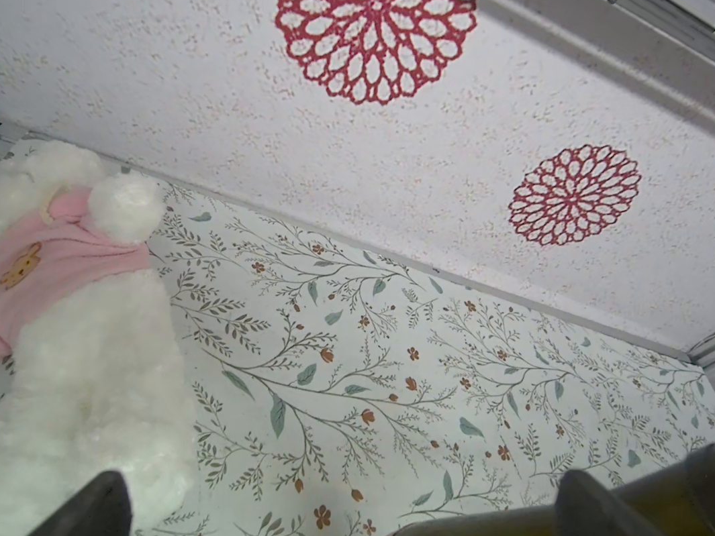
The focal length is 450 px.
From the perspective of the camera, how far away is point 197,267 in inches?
19.23

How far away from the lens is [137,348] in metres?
0.30

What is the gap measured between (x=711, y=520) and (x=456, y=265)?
563 mm

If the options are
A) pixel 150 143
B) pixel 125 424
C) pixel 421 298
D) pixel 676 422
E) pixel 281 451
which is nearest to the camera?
pixel 125 424

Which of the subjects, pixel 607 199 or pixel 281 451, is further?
pixel 607 199

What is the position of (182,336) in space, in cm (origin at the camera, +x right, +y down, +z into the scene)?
(-17.0, 6.1, 43.7)

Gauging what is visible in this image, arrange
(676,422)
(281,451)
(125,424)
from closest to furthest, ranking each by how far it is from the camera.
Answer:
1. (125,424)
2. (281,451)
3. (676,422)

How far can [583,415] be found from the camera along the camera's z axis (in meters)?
0.61

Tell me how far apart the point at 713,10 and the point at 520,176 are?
10.91 inches

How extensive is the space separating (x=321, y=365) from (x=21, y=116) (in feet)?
1.42

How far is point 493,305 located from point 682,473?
1.710 feet

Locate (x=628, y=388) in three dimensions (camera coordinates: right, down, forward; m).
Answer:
(0.400, 0.165, 0.686)

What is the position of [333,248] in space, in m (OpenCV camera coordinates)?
(-0.034, -0.026, 0.593)

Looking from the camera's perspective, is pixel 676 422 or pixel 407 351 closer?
pixel 407 351

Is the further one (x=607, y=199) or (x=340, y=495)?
(x=607, y=199)

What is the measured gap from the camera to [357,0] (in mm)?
434

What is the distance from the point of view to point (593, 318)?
2.615 feet

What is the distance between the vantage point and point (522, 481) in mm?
510

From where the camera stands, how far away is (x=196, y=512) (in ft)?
1.19

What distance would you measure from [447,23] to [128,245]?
1.197 ft

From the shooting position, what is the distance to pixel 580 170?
58.7cm

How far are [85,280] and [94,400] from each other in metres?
0.08

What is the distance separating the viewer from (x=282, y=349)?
47.5 centimetres
